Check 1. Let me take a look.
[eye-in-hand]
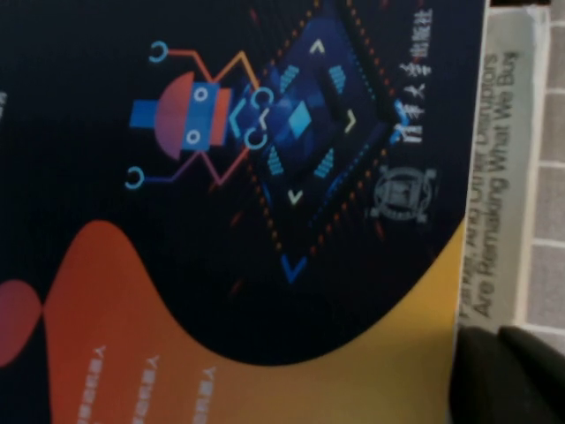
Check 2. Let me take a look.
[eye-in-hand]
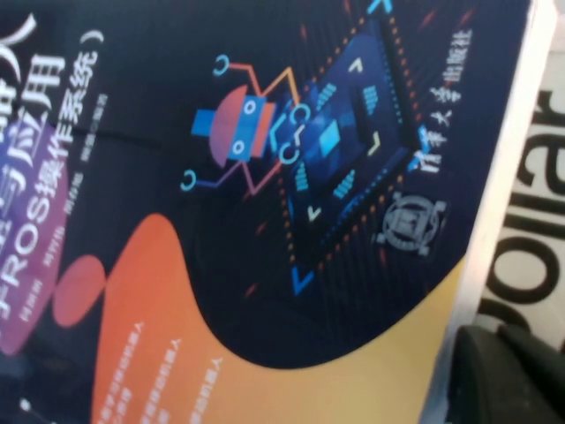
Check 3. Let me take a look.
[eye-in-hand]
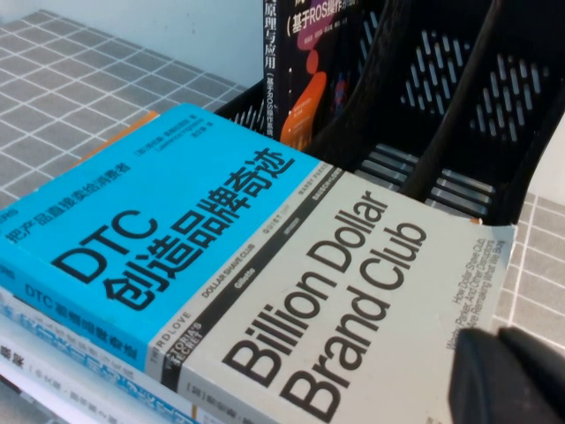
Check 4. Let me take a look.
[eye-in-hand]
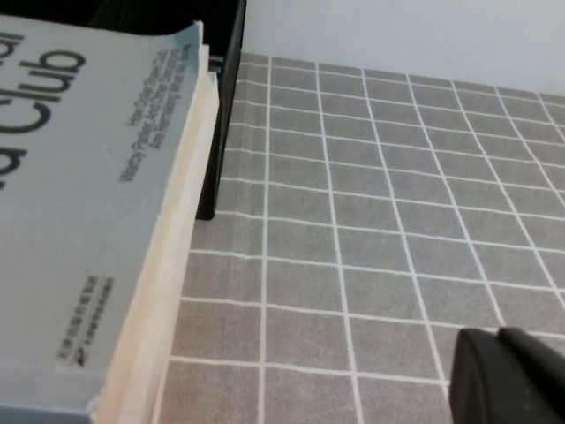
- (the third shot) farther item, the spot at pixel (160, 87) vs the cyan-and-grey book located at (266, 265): The spot at pixel (160, 87)
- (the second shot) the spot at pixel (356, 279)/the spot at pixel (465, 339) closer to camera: The spot at pixel (465, 339)
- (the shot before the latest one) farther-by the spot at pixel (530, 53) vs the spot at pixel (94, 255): 0.272 meters
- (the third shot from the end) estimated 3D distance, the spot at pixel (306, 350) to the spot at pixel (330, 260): 0.024 meters
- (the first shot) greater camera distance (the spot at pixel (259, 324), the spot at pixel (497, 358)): The spot at pixel (259, 324)
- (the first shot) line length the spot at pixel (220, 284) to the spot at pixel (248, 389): 0.026 meters
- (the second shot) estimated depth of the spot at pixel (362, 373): 0.131 meters
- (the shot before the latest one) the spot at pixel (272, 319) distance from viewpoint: 0.243 meters
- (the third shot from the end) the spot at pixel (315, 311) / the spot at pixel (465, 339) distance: 0.041 meters
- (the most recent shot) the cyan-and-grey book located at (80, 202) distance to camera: 0.154 meters
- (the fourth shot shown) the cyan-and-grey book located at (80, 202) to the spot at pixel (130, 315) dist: 0.042 meters
